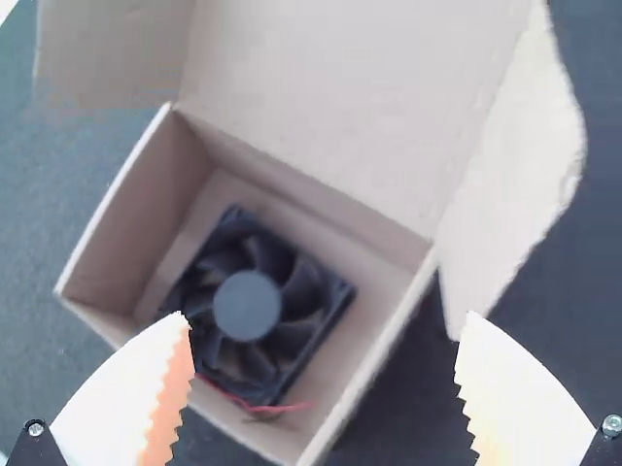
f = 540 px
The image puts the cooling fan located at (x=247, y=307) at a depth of 0.307 m.
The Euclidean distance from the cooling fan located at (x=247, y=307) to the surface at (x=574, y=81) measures 0.293 m.
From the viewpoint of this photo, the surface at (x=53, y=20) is 0.194 m away.
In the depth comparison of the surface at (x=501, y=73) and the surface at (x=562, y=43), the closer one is the surface at (x=501, y=73).
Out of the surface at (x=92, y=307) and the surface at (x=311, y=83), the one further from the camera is the surface at (x=92, y=307).
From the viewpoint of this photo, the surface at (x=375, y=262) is 0.337 m away.
